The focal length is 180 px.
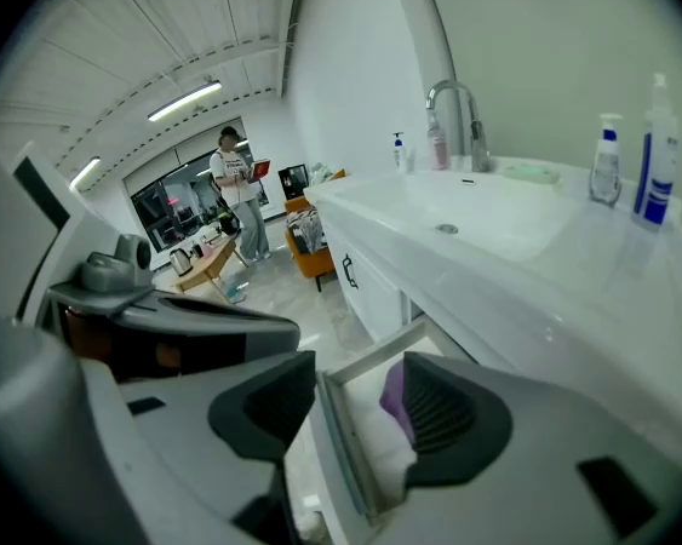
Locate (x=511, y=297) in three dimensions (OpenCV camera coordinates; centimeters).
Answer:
(8.3, 1.4, 6.8)

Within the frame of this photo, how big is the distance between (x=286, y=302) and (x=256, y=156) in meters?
3.707

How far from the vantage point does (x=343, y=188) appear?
1.998 feet

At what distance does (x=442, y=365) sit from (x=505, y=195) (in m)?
0.460

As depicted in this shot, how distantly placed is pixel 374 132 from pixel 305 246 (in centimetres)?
82.5

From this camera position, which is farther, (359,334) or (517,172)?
(359,334)

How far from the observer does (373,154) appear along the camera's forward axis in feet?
3.259

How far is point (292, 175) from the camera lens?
349.5cm

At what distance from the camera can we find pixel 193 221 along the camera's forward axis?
3.716 meters

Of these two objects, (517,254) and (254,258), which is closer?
(517,254)

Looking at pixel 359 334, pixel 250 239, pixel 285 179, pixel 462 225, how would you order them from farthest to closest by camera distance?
1. pixel 285 179
2. pixel 250 239
3. pixel 359 334
4. pixel 462 225

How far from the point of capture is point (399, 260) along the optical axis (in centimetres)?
17.4

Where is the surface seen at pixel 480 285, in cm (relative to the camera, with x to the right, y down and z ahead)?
(7.8, 0.8, 8.7)

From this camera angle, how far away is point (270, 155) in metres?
3.476

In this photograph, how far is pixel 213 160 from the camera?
1518 mm

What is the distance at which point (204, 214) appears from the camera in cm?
374.0

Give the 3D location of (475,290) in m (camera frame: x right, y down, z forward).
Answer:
(0.078, 0.011, 0.091)

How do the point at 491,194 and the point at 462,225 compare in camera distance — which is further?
the point at 462,225

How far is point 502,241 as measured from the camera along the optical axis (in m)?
0.326

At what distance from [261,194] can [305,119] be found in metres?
2.306

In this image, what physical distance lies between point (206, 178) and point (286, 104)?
2.410 meters

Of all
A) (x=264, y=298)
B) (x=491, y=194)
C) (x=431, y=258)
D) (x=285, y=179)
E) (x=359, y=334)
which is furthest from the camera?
(x=285, y=179)

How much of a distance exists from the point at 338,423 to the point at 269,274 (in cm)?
188.0
